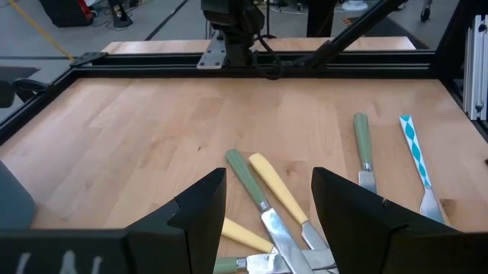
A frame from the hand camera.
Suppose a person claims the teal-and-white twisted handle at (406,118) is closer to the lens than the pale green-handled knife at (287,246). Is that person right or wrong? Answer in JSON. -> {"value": "wrong"}
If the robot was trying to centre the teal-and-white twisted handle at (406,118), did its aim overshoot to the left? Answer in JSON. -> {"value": "yes"}
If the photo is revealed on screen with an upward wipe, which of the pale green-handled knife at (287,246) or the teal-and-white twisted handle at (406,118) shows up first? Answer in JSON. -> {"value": "the pale green-handled knife"}
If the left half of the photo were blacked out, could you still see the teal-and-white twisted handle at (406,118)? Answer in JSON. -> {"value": "yes"}
